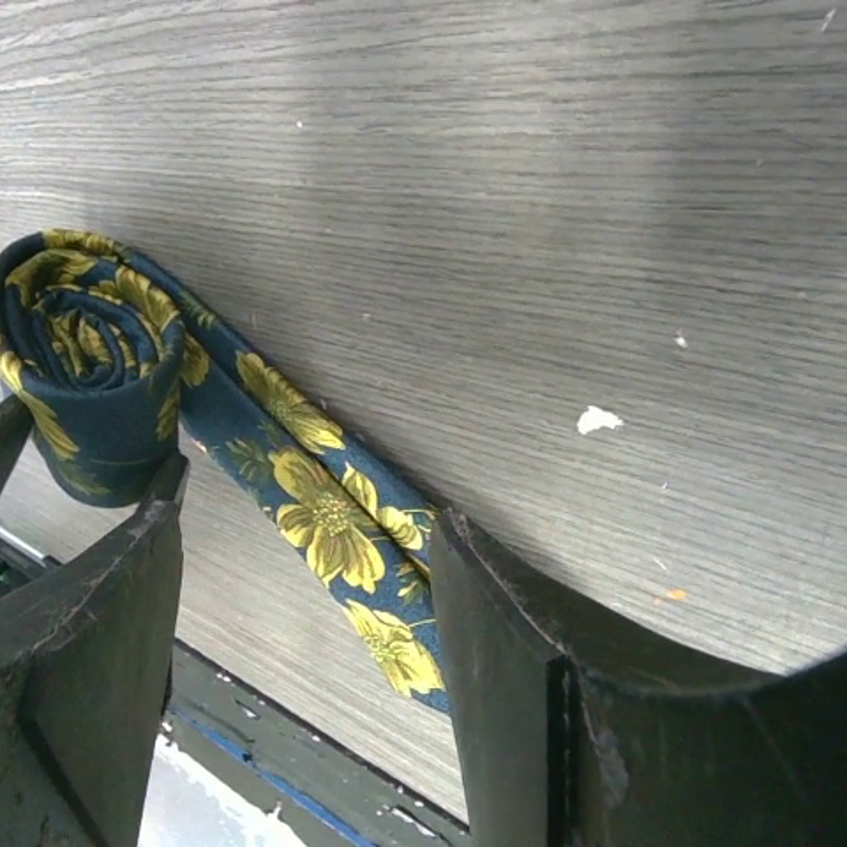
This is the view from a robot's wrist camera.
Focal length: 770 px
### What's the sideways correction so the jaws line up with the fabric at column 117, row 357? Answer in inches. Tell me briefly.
2.2 inches to the left, roughly.

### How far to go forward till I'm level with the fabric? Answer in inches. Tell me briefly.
Around 3.2 inches forward.

